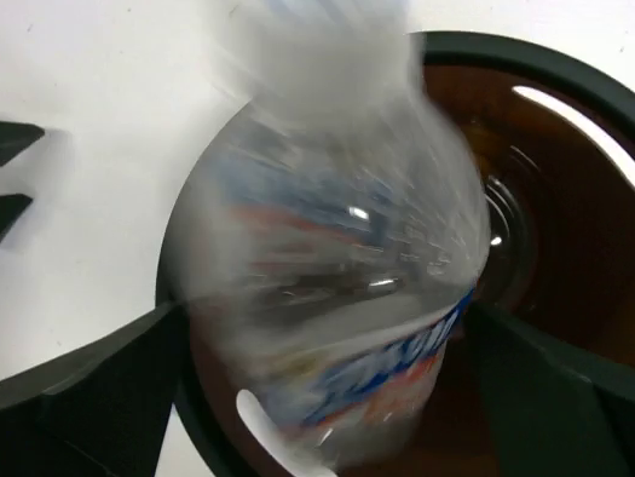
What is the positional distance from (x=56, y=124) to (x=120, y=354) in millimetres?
469

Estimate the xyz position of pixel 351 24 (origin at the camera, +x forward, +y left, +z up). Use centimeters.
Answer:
(39.6, -2.8, 17.8)

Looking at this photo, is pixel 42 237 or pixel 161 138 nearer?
pixel 161 138

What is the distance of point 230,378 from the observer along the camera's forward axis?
0.21 meters

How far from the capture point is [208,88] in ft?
1.44

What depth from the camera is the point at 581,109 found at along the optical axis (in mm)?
151

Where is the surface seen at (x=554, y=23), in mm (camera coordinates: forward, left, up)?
(354, -180, 163)

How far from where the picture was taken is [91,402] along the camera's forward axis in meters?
0.09

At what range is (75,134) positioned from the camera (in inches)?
19.11

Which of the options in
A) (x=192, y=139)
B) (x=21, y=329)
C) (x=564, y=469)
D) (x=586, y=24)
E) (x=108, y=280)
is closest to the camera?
(x=564, y=469)

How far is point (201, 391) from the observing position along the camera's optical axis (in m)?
0.19

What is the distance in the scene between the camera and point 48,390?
81 millimetres

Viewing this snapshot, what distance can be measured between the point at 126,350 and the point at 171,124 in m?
0.38

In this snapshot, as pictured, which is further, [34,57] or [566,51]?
[34,57]

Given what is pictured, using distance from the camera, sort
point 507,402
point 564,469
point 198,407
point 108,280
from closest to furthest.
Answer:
point 564,469 → point 507,402 → point 198,407 → point 108,280

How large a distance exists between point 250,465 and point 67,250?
39.5 cm

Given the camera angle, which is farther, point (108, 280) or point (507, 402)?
point (108, 280)

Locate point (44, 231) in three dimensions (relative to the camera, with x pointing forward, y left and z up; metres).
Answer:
(0.507, 0.287, 0.007)

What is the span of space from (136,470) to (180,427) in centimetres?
40.3

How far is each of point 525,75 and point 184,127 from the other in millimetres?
360

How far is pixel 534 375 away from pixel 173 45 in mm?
443

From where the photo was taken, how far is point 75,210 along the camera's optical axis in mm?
494

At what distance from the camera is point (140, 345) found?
11.5 centimetres
